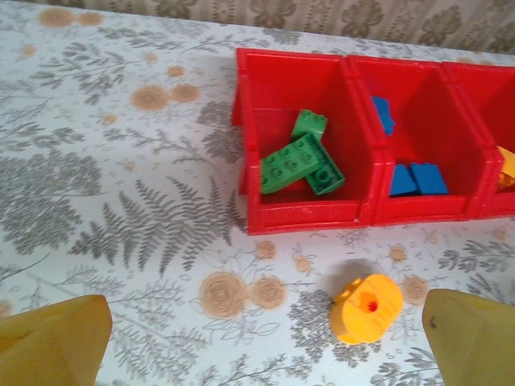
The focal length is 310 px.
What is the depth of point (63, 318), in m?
0.076
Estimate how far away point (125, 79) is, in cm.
37.3
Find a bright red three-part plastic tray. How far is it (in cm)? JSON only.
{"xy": [453, 112], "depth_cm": 33.6}
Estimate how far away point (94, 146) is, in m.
0.324
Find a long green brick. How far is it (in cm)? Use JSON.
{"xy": [290, 164], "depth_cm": 30.8}
